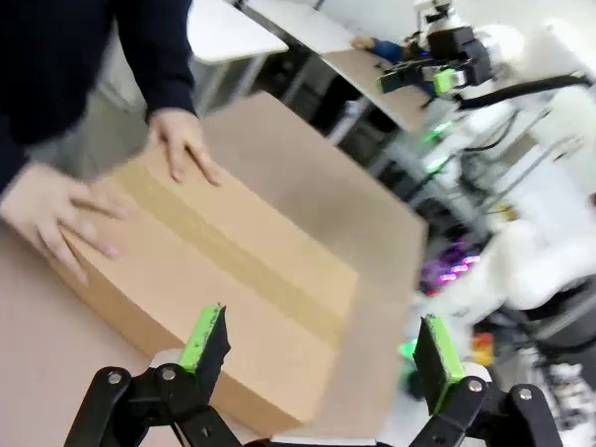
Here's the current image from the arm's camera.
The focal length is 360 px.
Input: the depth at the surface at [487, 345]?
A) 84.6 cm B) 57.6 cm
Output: A
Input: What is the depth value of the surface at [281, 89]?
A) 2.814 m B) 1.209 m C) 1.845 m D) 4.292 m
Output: A
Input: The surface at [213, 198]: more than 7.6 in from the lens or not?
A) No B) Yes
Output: B
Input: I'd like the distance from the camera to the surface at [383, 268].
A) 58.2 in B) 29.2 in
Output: B
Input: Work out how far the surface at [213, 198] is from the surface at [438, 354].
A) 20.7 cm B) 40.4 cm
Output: B
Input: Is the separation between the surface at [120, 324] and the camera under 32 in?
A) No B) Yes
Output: B
